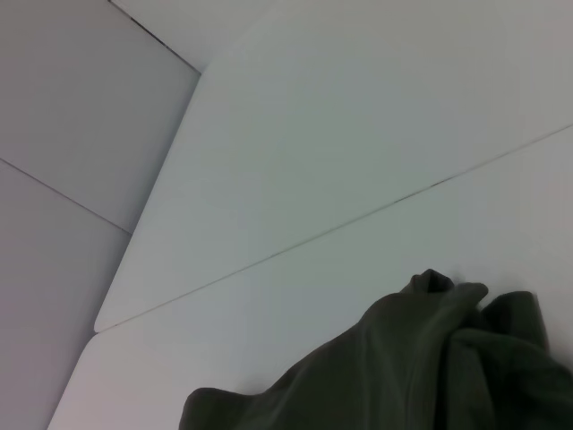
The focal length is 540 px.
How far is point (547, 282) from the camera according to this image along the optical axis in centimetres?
26.9

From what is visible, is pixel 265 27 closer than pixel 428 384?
No

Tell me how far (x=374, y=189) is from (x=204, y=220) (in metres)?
0.31

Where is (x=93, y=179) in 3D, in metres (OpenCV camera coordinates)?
(-0.325, -0.061, 0.896)

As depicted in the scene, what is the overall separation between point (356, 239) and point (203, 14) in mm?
750

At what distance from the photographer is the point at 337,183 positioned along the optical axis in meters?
0.47

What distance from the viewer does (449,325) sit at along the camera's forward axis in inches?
9.05

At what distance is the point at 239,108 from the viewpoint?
813 mm

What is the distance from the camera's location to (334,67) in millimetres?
615

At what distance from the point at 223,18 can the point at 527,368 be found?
3.029ft

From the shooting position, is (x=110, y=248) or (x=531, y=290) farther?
(x=110, y=248)

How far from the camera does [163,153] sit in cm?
101.0

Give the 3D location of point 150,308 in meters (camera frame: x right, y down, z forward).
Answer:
(-0.171, 0.111, 0.662)

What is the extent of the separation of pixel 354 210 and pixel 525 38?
0.17 metres

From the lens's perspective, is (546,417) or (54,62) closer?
(546,417)

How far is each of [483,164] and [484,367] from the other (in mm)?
161

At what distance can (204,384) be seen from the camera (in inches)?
18.44

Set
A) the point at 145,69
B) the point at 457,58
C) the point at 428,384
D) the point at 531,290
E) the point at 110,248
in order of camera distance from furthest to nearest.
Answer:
the point at 145,69
the point at 110,248
the point at 457,58
the point at 531,290
the point at 428,384

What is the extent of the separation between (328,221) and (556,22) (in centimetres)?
21.7

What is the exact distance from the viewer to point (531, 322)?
0.26m

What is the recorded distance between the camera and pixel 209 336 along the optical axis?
1.672ft

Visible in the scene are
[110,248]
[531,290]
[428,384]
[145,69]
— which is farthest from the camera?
[145,69]

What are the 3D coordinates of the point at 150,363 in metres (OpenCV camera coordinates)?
(-0.149, 0.155, 0.579)
